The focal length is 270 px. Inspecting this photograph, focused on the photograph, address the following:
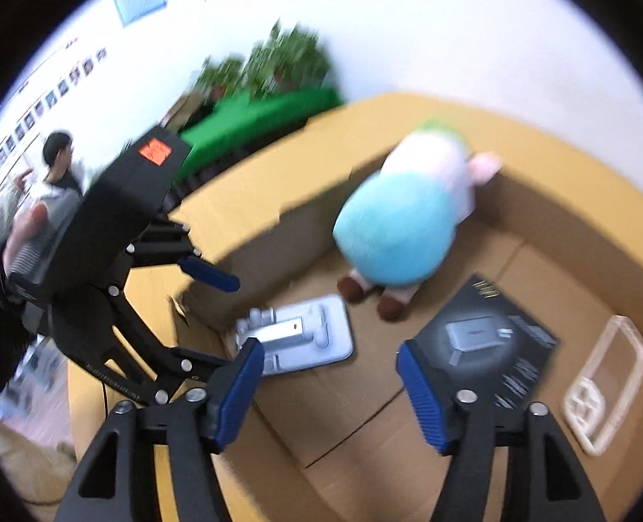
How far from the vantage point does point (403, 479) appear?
0.458 ft

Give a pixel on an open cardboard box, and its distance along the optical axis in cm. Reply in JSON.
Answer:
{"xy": [363, 409], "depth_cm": 18.6}

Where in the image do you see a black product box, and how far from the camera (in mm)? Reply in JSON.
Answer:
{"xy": [488, 344], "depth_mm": 149}

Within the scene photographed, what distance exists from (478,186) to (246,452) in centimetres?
33.8

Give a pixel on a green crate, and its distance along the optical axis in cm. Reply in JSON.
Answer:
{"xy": [260, 116], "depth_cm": 89.8}

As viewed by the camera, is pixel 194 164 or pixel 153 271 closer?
pixel 153 271

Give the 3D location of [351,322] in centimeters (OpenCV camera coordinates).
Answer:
(2.8, 5.7, 23.9)

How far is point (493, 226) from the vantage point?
264mm

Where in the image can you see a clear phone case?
(604,383)

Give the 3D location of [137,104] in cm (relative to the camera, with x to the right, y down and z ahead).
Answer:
(-142.1, -122.0, 139.7)

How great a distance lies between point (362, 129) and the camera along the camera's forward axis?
539 mm

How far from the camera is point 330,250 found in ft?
0.991

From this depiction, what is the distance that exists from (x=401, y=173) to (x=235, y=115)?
3.562 ft

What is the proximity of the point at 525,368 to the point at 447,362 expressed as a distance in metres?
0.060

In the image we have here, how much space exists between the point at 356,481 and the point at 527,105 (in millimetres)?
801

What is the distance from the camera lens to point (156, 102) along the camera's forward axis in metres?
1.489

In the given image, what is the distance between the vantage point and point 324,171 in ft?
1.448

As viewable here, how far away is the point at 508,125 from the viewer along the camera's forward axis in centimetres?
45.4

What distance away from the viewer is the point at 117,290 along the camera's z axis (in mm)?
116

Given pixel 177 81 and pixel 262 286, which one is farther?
pixel 177 81

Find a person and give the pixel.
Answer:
[58, 168]

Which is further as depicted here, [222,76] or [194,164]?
[222,76]

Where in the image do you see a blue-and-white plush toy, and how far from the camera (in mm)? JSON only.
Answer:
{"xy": [398, 228], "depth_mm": 193}
